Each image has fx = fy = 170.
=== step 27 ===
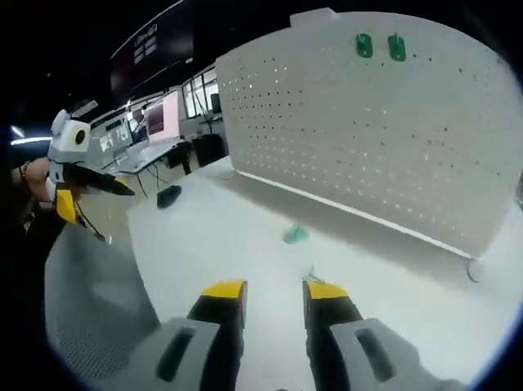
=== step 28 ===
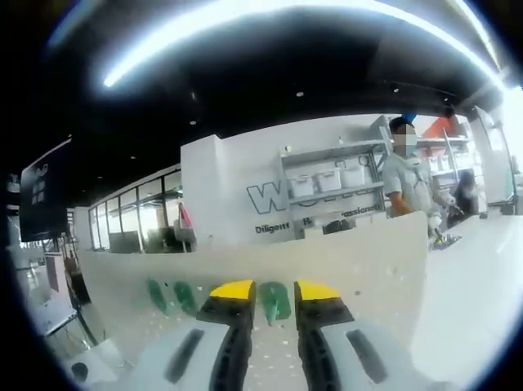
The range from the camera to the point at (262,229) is 2.70 metres.
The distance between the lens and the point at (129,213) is 3.67 metres.
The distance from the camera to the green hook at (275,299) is 0.15 metres.
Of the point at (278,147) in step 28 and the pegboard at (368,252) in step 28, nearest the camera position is the pegboard at (368,252) in step 28.
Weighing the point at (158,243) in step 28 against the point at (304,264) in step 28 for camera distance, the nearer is the point at (304,264) in step 28.
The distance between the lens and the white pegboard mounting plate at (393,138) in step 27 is 0.21 metres.
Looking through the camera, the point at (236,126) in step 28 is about 2.64 metres away.
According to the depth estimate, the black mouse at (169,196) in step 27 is 0.45 metres from the camera.
